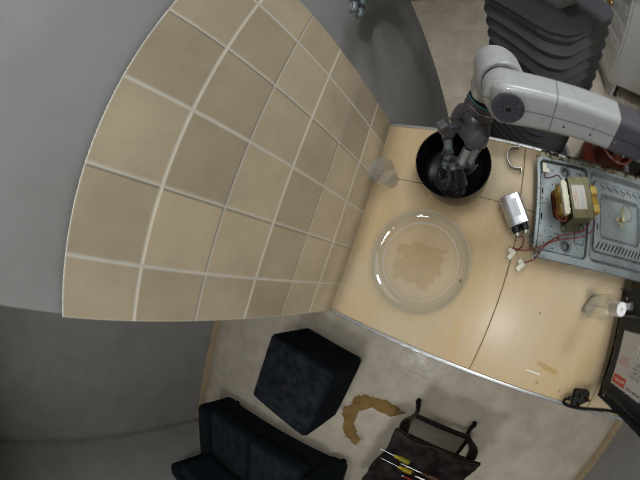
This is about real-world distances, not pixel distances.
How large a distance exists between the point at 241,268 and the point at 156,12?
38.9cm

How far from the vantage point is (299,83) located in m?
0.369

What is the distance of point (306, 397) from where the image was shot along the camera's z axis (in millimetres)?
1182

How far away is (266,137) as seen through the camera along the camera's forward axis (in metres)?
0.356

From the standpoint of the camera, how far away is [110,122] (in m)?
0.181

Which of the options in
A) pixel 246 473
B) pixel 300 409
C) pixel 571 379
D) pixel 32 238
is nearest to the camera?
pixel 32 238

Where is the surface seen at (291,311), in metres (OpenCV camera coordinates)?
(-0.061, 0.154, 0.530)

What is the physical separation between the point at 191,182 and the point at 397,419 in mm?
1680

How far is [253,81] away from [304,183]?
0.204 meters

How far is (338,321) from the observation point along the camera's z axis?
1626 millimetres

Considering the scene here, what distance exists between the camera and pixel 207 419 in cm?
161.3

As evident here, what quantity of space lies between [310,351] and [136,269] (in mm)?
1219

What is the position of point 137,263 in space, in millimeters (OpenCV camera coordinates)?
(-220, 28, 251)

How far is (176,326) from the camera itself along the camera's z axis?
189.8 cm

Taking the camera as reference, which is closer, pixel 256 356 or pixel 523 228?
pixel 523 228

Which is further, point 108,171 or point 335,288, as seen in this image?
point 335,288

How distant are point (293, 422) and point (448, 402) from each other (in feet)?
2.977

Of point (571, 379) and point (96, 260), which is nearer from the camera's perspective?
point (96, 260)

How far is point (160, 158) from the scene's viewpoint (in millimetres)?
243

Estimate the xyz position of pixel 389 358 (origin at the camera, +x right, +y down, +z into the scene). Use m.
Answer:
(0.423, 0.722, 1.392)

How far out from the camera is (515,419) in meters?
0.877

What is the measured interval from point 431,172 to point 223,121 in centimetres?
49.3

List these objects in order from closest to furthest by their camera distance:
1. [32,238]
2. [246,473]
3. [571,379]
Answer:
[32,238], [571,379], [246,473]
